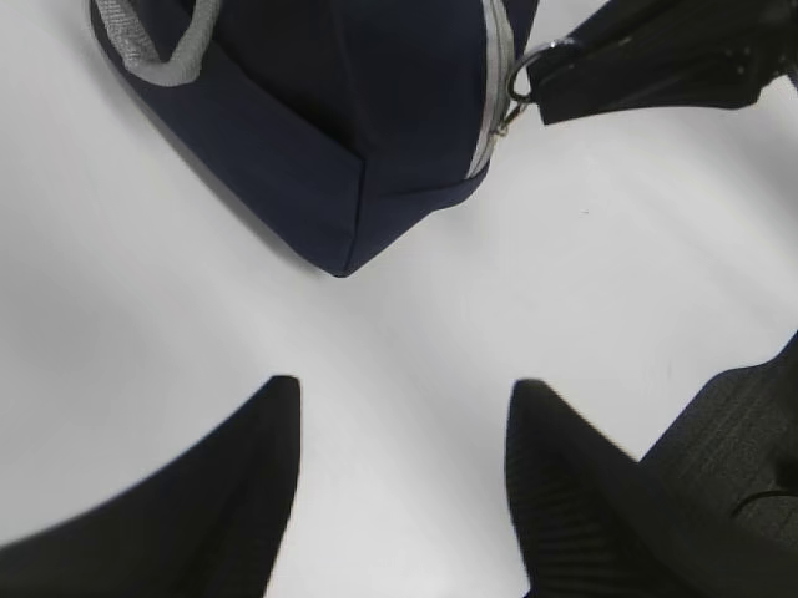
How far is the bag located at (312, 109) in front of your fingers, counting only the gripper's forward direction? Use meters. 0.16
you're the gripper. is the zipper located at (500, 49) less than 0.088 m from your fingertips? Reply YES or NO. NO
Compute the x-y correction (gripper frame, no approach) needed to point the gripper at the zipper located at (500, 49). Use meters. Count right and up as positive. 0.03, 0.07
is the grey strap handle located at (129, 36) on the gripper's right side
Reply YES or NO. NO
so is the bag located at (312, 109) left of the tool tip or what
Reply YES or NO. YES
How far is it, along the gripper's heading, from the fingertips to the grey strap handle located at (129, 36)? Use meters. 0.22
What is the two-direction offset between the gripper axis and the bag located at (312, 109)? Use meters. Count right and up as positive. -0.04, 0.05
